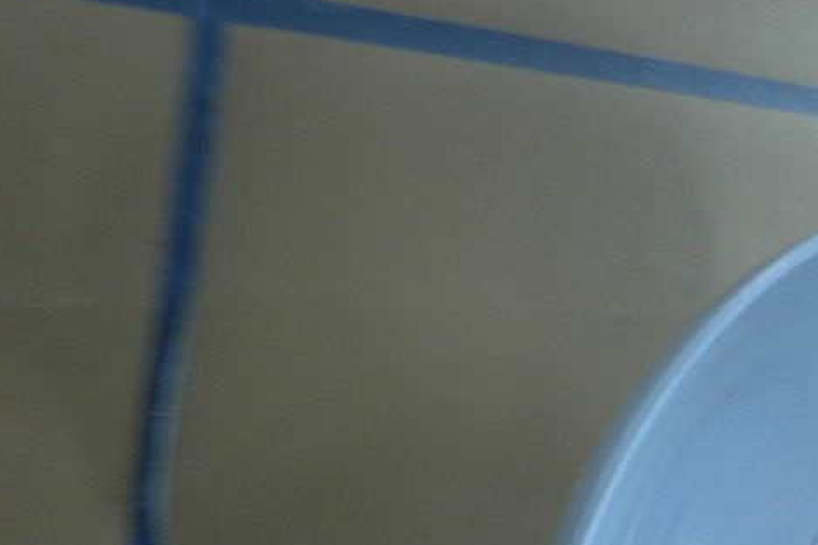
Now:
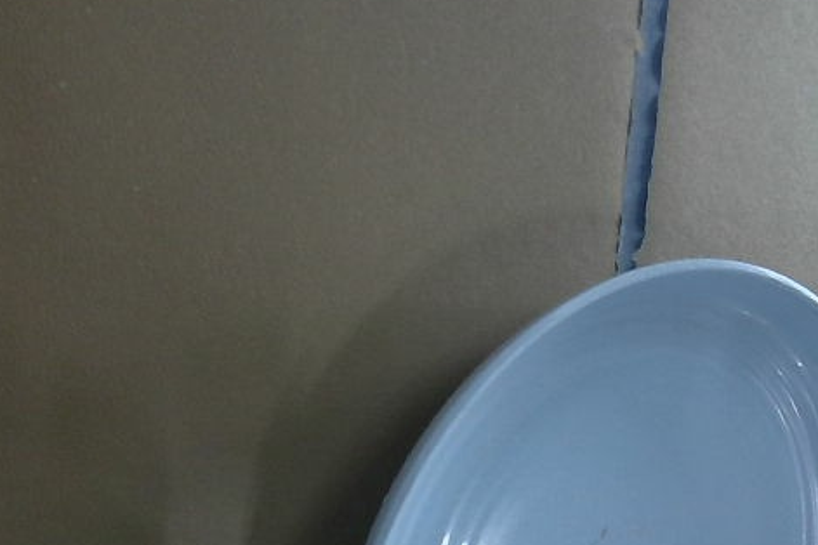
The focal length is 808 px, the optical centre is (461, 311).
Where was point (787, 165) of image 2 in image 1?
out of view
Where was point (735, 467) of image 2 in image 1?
out of view
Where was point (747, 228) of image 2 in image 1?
out of view
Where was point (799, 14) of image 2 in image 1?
out of view
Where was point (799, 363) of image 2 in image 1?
out of view
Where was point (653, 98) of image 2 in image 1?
out of view
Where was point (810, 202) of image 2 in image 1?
out of view
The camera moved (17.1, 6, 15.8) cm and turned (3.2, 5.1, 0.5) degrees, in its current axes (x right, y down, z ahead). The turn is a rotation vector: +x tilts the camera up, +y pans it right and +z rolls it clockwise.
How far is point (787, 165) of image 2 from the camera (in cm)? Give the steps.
In image 1: out of view, so can't triangulate
Estimated depth ≈ 25.7 cm
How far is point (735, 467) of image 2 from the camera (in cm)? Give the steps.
In image 1: out of view, so can't triangulate
Estimated depth ≈ 25.2 cm
